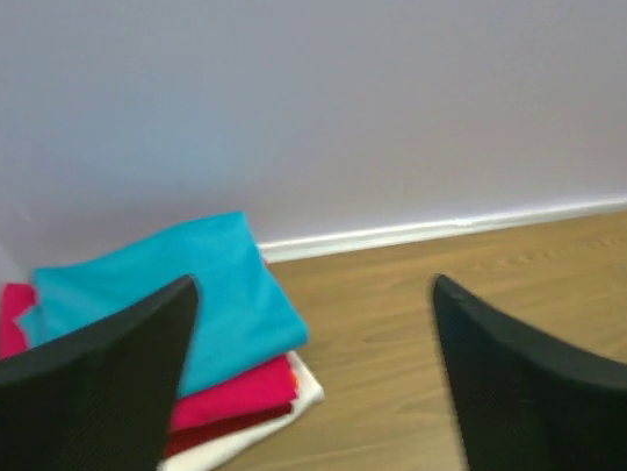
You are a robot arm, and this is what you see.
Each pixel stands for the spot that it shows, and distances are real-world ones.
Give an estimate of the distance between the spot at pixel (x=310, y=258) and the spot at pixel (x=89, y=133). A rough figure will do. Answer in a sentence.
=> They're about 32 cm apart.
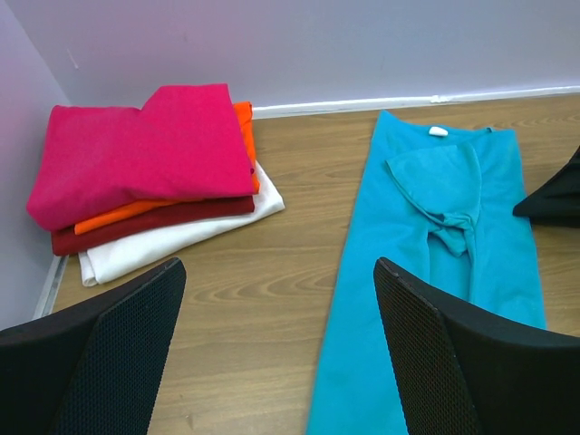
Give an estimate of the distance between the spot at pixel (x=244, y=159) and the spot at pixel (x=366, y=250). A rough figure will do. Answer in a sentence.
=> They're about 19 cm apart.
